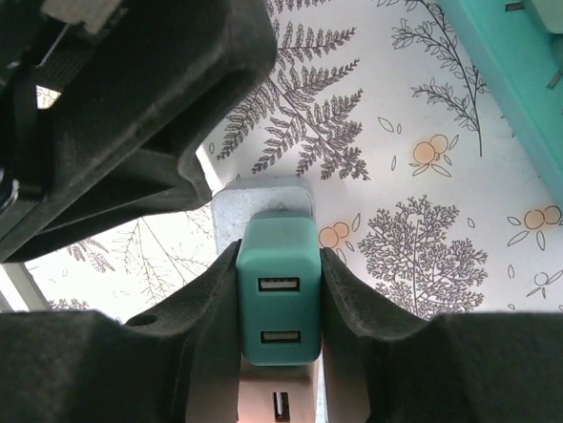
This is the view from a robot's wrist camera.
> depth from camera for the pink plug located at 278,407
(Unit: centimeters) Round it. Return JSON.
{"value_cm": 12}
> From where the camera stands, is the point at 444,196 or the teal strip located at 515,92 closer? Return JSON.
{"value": "teal strip located at 515,92"}
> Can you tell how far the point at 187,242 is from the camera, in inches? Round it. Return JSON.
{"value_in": 8}
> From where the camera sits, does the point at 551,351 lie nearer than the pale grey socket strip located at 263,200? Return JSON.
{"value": true}
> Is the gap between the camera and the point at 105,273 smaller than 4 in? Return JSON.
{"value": false}
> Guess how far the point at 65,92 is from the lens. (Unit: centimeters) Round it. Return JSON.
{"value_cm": 7}
